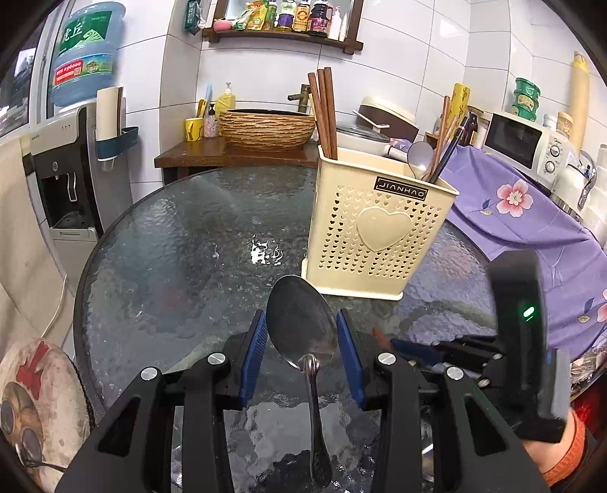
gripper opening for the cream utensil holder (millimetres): 49
